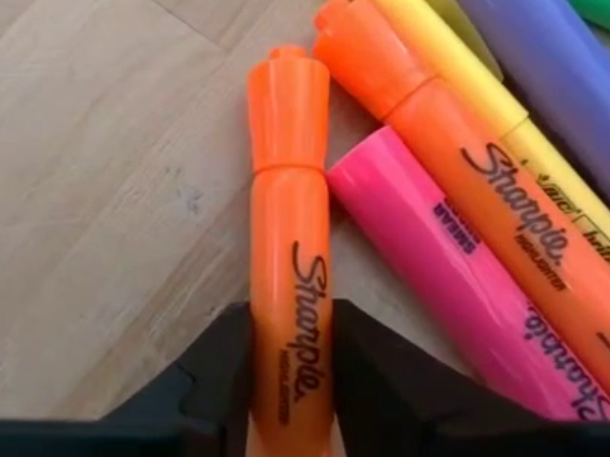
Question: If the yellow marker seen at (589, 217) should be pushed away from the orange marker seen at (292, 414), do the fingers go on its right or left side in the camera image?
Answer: left

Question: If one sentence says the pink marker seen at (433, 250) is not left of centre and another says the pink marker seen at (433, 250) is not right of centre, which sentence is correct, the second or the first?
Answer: the first

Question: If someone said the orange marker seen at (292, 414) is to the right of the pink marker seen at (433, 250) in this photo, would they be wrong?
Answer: yes

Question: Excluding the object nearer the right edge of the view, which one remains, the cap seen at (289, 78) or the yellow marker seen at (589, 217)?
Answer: the cap

